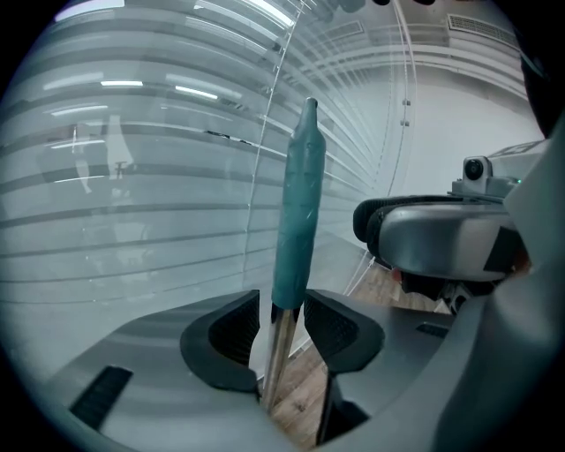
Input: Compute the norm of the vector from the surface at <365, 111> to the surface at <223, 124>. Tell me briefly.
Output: Straight line: 37.7 cm.
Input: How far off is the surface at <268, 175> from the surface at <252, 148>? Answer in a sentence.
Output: I get 4.0 cm.
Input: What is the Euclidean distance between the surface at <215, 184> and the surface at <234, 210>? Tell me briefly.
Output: About 3.7 cm, straight-line.
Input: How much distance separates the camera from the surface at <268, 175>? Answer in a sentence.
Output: I'd estimate 16.8 cm.
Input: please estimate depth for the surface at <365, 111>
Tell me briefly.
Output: 25.8 cm, roughly.
